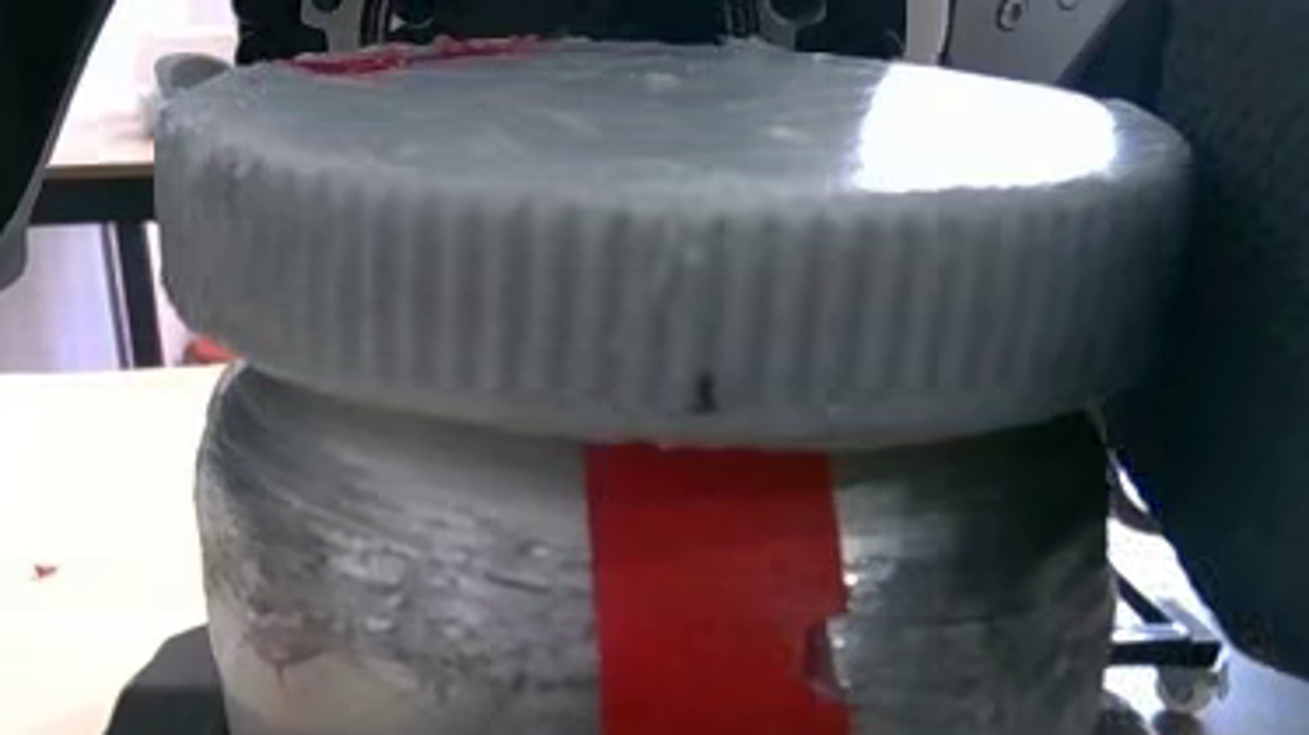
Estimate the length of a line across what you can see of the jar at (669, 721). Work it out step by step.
Actual span ≈ 4.1 cm
Edge pixels: (229, 721), (1093, 721)
Span in pixels = 1093 − 229 = 864 px
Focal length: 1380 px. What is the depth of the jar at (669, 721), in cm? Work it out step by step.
Distance from the camera = focal length × actual span ÷ span in pixels = 1380 × 4.1 ÷ 864 = 6.5 cm
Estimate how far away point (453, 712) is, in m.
0.06
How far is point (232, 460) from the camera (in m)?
0.06
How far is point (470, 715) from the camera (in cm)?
5.8
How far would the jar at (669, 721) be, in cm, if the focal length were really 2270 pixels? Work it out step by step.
Distance from the camera = focal length × actual span ÷ span in pixels = 2270 × 4.1 ÷ 864 = 10.8 cm
